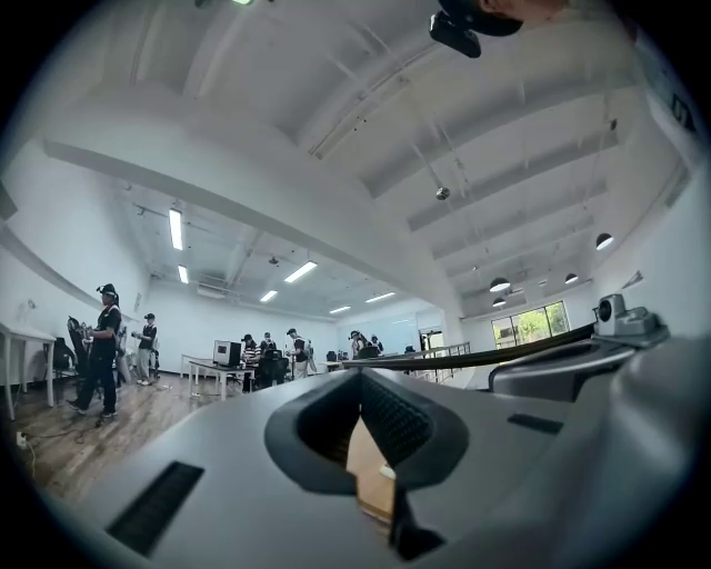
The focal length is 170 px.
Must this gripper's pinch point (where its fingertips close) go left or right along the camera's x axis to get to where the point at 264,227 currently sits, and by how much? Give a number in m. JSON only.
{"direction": "left", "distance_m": 0.787}

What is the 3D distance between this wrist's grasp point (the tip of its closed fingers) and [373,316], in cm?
555.1

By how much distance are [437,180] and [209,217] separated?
368.0cm

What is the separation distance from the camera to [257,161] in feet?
3.970

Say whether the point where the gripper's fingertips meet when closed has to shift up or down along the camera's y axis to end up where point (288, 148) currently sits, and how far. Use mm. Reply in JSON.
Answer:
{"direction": "up", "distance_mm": 1612}

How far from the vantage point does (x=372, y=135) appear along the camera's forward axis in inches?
68.71

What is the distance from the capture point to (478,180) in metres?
2.346

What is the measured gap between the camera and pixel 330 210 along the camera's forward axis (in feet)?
5.878

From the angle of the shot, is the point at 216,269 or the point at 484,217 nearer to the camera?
the point at 484,217

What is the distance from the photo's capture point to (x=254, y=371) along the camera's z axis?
2.655 m

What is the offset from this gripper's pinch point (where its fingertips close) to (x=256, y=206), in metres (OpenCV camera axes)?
(-0.787, -0.688, 1.041)

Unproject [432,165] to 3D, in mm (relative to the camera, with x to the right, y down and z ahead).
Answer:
(1231, -1904, 2166)

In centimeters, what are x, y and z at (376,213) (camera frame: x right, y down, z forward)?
(34.9, -115.8, 256.2)

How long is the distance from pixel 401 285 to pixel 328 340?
3.876 meters

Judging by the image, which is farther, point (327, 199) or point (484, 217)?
point (484, 217)

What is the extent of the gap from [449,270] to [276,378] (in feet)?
17.548

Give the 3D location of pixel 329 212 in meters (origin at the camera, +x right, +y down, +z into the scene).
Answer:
(-0.278, -0.817, 1.776)

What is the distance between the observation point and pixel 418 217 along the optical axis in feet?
10.931

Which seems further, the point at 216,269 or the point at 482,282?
the point at 482,282

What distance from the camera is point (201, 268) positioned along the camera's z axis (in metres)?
3.736

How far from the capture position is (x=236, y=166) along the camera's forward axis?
105.4 cm

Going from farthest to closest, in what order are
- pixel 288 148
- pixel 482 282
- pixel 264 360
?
pixel 482 282 > pixel 264 360 > pixel 288 148

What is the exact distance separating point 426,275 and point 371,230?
1.919m

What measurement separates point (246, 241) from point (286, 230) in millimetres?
2429

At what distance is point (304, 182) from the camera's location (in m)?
1.598

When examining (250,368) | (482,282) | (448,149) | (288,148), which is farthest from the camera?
(482,282)

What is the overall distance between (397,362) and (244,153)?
221.2 cm
